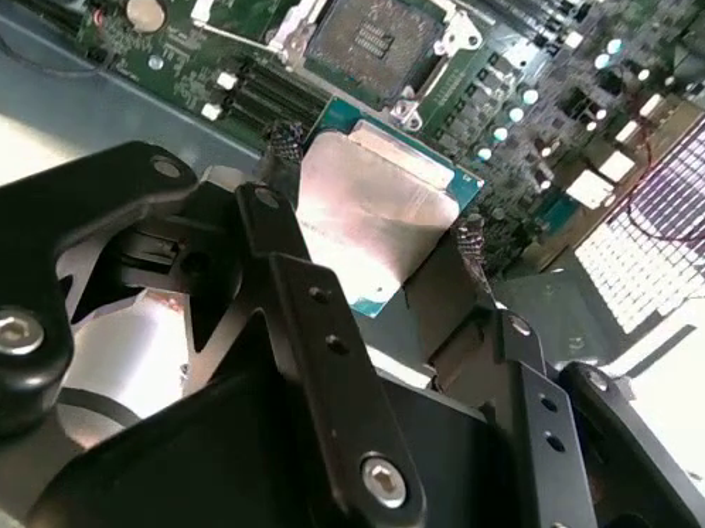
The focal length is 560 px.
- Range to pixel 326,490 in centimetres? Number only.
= 6.2
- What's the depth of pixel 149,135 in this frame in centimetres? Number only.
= 28.5
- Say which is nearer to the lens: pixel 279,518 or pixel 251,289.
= pixel 279,518
